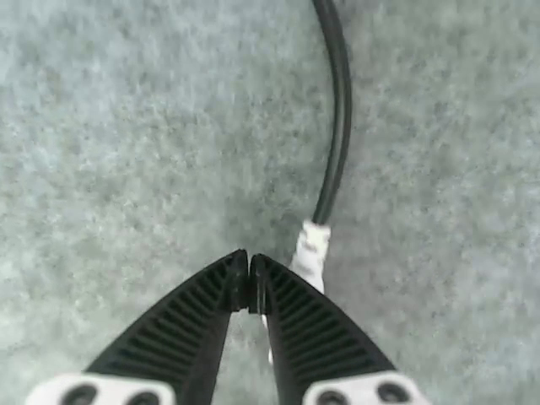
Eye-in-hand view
Estimate the camera's range to the point at (272, 137). [inches] A rough figure will do. Leave out the unit.
4
please estimate depth for the point at (133, 37)
[inches] A rough figure will do. Leave out the unit.
4
Who's farther from the camera here, the point at (353, 353) or the point at (445, 177)?
point at (445, 177)
